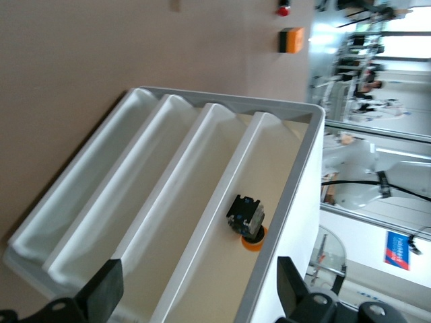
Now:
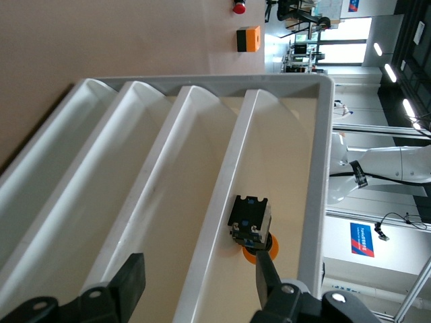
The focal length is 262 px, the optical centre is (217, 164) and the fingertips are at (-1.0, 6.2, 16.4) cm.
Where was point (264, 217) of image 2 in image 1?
[255, 214]
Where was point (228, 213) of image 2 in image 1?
[227, 208]
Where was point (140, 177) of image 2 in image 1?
[165, 173]
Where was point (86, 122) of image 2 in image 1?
[133, 122]
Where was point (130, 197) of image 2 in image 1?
[156, 187]
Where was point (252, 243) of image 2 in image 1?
[245, 233]
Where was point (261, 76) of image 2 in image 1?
[268, 101]
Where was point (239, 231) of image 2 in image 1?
[234, 222]
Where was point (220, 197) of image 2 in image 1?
[219, 195]
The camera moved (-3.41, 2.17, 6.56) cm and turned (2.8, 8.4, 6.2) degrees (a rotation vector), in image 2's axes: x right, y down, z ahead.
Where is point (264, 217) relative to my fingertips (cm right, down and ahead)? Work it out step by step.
Same point in image 1: (255, 214)
Lens distortion: small
With the camera's turn undone = (255, 214) rotated by (-2.8, -8.4, -6.2) degrees = (222, 224)
Disparity in x = 222 - 264 = -42 px
Pixels from centre = 222 - 217 = 5 px
Depth = (focal length * move right - pixels from centre * move ahead) / disparity = (262 * (-3.41) - 5 * 6.56) / (-42) = (-893.42 - 32.8) / (-42) = -926.22 / (-42) = 22.1 cm
Right of the camera = (x - centre x) * depth / focal length = (264 - 217) * 22.1 / 262 = 4.0 cm
Down from the camera = (y - centre y) * depth / focal length = (217 - 164) * 22.1 / 262 = 4.5 cm
From the fingertips = (right, down, depth) - fingertips = (4.0, 4.5, 22.1) - (-1.0, 6.2, 16.4) = (5.0, -1.7, 5.7) cm
Would closing now pinch that exact spot? no
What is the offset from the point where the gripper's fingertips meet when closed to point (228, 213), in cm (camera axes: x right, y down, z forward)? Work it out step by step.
Same point in image 1: (227, 208)
Lens distortion: small
With the camera's turn undone = (227, 208) rotated by (-2.8, -8.4, -6.2) degrees = (194, 222)
Disparity in x = 194 - 228 = -34 px
Pixels from centre = 194 - 217 = -23 px
Depth = (focal length * move right - pixels from centre * move ahead) / disparity = (262 * (-3.41) - (-23) * 6.56) / (-34) = (-893.42 - (-150.88)) / (-34) = -742.54 / (-34) = 21.8 cm
Right of the camera = (x - centre x) * depth / focal length = (228 - 217) * 21.8 / 262 = 0.9 cm
Down from the camera = (y - centre y) * depth / focal length = (213 - 164) * 21.8 / 262 = 4.1 cm
From the fingertips = (right, down, depth) - fingertips = (0.9, 4.1, 21.8) - (-1.0, 6.2, 16.4) = (1.9, -2.1, 5.4) cm
Would closing now pinch that exact spot? no
